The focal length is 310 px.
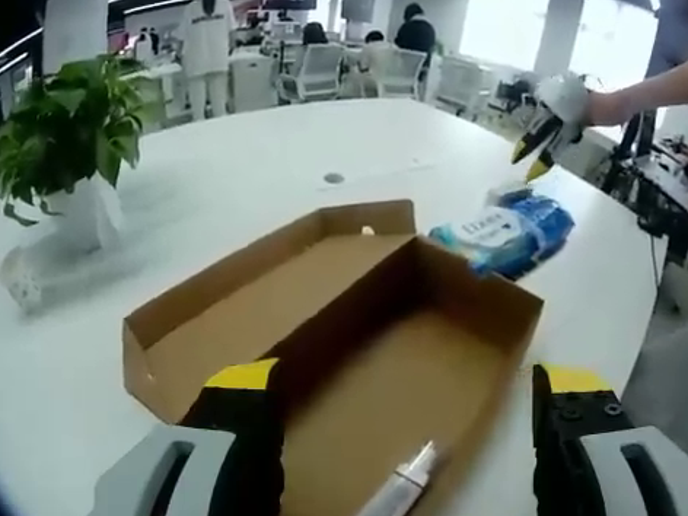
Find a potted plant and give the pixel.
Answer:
(60,133)

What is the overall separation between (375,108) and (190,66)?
1996 millimetres

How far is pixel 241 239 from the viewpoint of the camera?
444mm

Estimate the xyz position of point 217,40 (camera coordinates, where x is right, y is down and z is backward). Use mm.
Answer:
(-1130, -1704, -1905)

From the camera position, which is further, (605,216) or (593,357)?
(605,216)

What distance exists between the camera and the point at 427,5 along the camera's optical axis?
4470 millimetres

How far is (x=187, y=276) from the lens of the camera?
0.382m

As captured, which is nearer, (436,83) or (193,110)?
(193,110)

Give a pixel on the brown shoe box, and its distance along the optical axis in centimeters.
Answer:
[359, 334], 31.8 centimeters

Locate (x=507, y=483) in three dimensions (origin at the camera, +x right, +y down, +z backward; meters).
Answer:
(0.135, 0.212, -0.196)

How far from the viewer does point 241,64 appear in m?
2.457

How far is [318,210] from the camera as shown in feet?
1.370

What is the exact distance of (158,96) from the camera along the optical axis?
235.8cm

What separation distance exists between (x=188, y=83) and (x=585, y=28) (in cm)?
522.8

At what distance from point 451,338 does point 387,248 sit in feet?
0.413

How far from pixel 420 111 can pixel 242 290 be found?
1.001 meters

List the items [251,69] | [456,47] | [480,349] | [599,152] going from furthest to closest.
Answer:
[456,47] > [251,69] > [599,152] > [480,349]

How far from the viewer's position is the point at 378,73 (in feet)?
8.372

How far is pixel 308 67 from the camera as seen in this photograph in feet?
8.220
